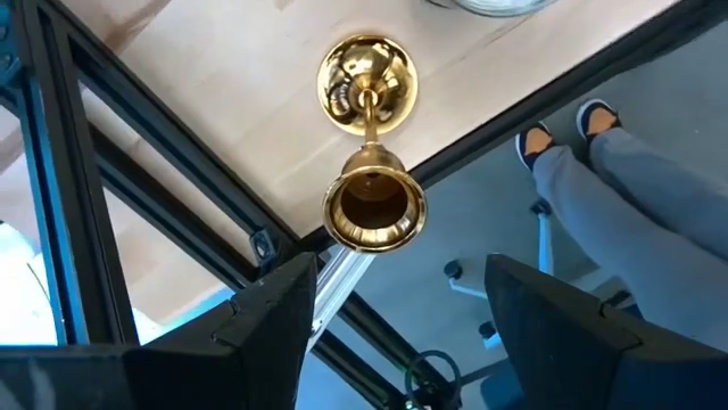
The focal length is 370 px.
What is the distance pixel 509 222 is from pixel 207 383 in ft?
4.542

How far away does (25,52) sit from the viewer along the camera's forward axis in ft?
0.622

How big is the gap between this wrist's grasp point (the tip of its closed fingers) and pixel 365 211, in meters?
0.027

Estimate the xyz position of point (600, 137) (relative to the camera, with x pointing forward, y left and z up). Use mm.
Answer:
(1008, -645, 196)

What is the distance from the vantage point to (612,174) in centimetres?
94.2

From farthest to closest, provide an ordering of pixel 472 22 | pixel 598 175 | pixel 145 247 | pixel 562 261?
1. pixel 562 261
2. pixel 598 175
3. pixel 145 247
4. pixel 472 22

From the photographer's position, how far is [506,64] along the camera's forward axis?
9.75 inches

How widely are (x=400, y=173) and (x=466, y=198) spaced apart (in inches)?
47.76

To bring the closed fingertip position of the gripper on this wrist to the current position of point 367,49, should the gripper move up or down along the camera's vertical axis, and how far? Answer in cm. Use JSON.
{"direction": "up", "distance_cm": 12.2}

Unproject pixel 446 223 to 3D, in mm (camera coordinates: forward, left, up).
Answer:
(1332, -289, -56)

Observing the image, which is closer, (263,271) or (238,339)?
(238,339)

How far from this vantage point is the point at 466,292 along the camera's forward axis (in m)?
1.389

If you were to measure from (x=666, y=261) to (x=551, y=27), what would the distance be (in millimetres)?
725

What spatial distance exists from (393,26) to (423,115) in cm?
6.3

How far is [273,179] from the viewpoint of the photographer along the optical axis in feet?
0.966

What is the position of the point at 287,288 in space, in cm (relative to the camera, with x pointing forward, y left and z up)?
(8.1, 1.7, -1.8)

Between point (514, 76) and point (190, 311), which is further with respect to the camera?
point (190, 311)

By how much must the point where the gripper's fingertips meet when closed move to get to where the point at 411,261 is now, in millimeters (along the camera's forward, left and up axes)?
(1320, -163, -186)

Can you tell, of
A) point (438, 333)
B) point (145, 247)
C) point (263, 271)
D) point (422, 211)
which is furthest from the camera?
point (438, 333)

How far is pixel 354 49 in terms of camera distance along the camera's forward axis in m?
0.239

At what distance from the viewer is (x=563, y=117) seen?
3.479ft

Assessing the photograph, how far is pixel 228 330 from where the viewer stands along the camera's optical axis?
6.3cm

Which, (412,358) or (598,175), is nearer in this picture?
(412,358)

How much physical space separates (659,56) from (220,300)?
0.410 metres

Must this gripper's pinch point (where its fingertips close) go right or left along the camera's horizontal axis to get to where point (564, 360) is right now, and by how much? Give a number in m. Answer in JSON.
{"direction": "right", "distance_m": 0.027}

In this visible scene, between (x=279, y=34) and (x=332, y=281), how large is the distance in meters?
0.168

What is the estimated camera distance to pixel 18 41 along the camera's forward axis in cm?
19.0
